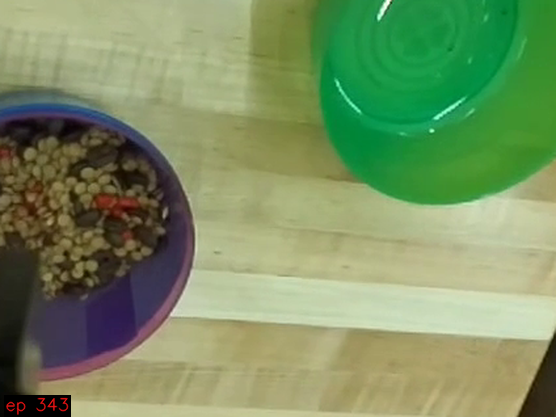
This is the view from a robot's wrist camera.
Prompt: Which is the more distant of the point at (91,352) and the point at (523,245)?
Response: point at (523,245)

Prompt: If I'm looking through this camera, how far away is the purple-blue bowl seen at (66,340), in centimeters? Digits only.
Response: 39.3

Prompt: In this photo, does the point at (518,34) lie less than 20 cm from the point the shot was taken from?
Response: no

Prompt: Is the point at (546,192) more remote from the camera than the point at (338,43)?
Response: yes

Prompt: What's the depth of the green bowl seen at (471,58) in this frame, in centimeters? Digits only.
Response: 42.3

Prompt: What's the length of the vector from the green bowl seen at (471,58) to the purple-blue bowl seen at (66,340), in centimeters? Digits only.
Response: 20.8

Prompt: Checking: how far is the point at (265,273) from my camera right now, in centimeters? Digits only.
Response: 44.9

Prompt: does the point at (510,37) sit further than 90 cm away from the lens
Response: no

